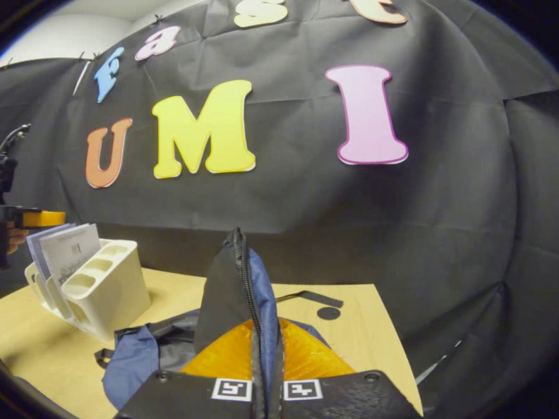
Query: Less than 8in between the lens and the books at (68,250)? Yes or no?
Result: no
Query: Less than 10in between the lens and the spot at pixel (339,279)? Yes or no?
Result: no
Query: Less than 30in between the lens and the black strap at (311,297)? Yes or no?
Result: yes
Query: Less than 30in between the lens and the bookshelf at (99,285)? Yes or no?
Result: yes
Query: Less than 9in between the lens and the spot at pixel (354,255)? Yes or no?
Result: no
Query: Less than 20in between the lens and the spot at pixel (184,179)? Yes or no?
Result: no
